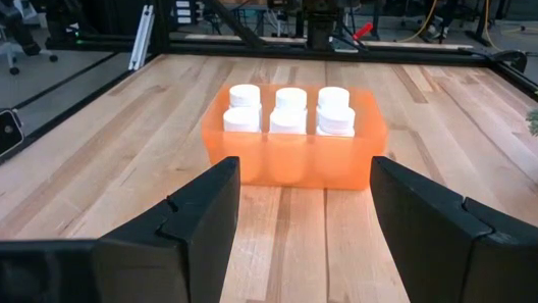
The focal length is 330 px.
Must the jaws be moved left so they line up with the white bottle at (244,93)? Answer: Yes.
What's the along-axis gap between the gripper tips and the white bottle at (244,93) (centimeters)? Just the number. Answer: 23.7
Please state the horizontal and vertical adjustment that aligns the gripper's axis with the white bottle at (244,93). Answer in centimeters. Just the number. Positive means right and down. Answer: [-5.0, 4.1]
